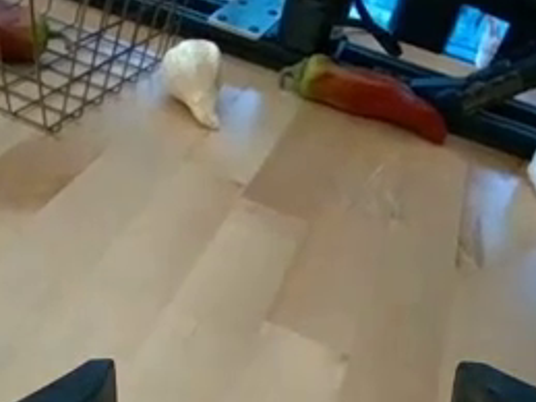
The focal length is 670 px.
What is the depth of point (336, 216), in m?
0.445
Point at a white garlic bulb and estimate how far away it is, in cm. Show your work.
Location: (191, 67)
Edges: (189, 108), (192, 39)
Size in the image = √((192 - 189)² + (108 - 39)²) = 69 px
True size ≈ 5.1 cm
Distance = focal length × true size / size in the image = 670 × 5.1 / 69 = 49.5 cm
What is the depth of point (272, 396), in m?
0.318
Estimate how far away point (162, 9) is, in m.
0.619
